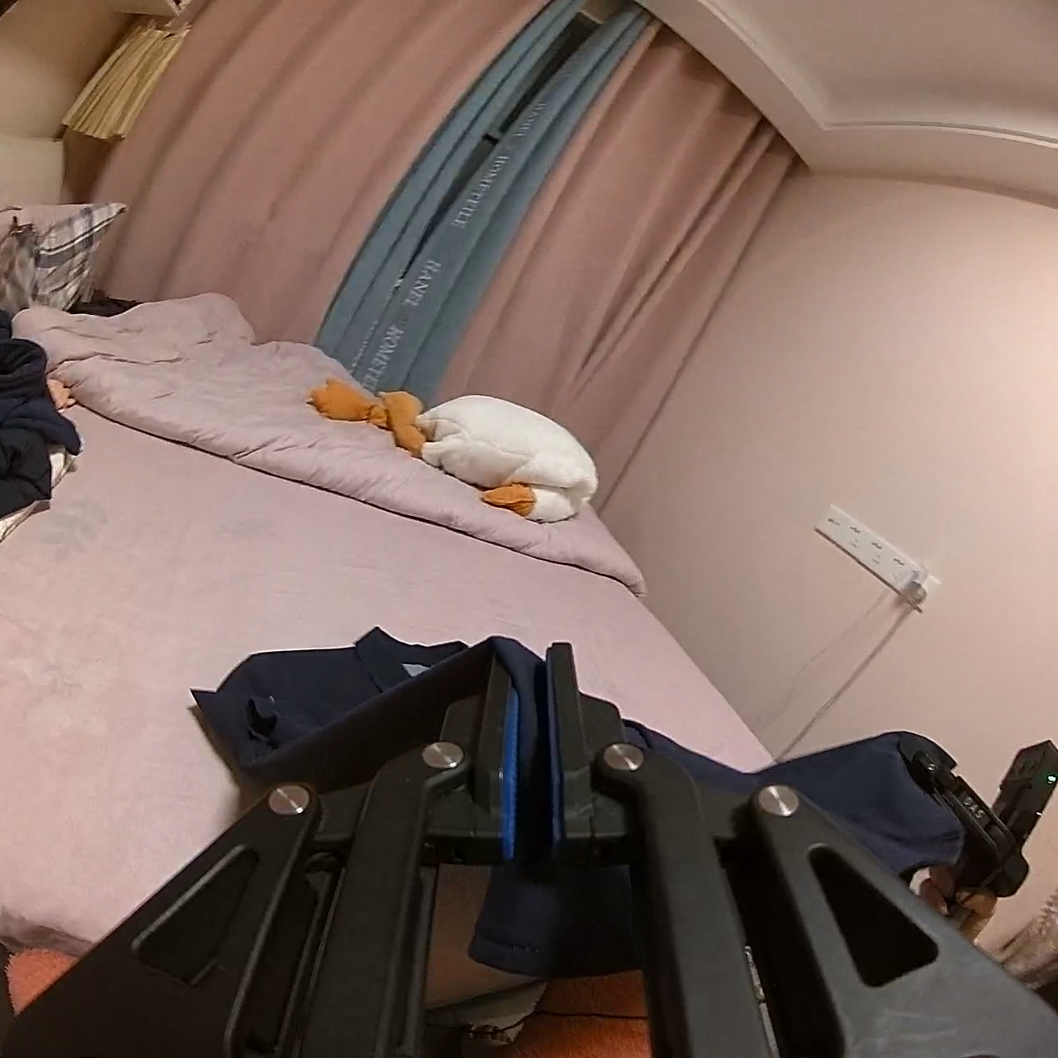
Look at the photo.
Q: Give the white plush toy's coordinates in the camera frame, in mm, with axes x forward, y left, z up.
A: [1183, 110, 220]
